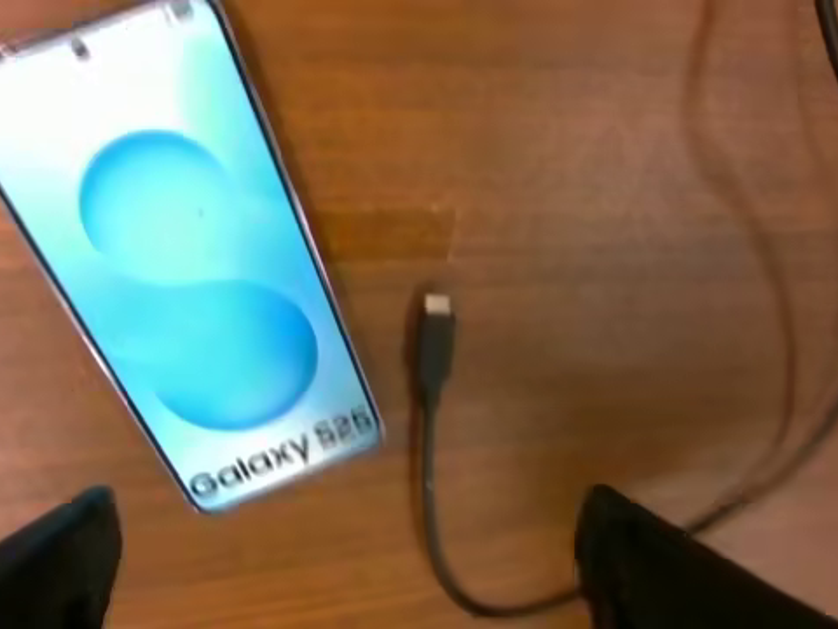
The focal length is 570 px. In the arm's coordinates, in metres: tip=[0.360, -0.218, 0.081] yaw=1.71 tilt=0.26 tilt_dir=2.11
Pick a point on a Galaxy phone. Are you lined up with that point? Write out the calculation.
Galaxy phone: pixel (161, 262)
Going straight down, the gripper lands at: (282, 333)
Offset right in the image ≈ -0.033 m
Offset up in the image ≈ 0.024 m
Image right, in the arm's axes = (cos(yaw), sin(yaw)) = (cos(1.71), sin(1.71)) = (-0.139, 0.990)
Image up, in the arm's axes = (-sin(yaw), cos(yaw)) = (-0.990, -0.139)
Move = offset right · image right + offset up · image up = -0.033 · (-0.139, 0.990) + 0.024 · (-0.990, -0.139) = (-0.019, -0.036) m
New position = tip + move = (0.360, -0.218) + (-0.019, -0.036) = (0.341, -0.254) m
Distance to move = √((-0.019)² + (-0.036)²) = 0.041 m
Lined up (within 0.02 m)? 0.041 ≥ 0.02, so no
